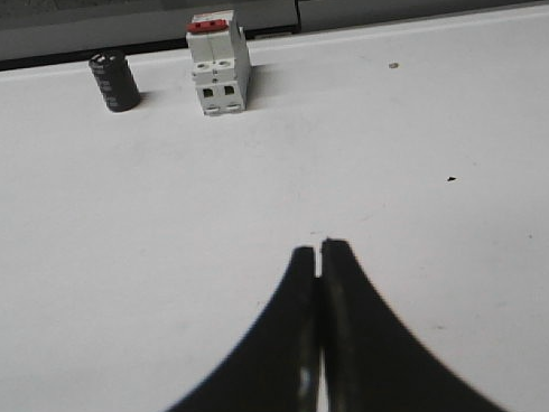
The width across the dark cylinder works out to 28 millimetres.
